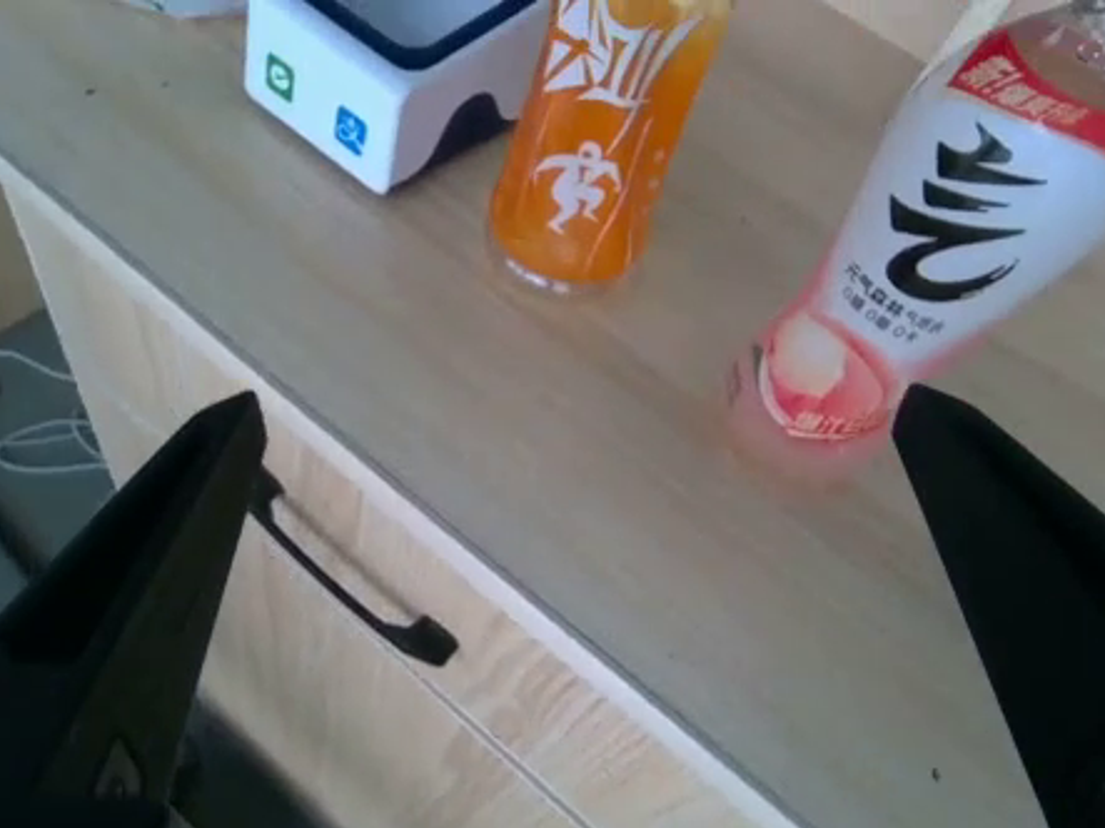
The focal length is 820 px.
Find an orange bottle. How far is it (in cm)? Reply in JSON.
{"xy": [624, 53], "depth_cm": 26.3}
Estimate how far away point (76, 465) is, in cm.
136.7
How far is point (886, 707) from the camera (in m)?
0.311
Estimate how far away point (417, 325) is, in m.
0.356
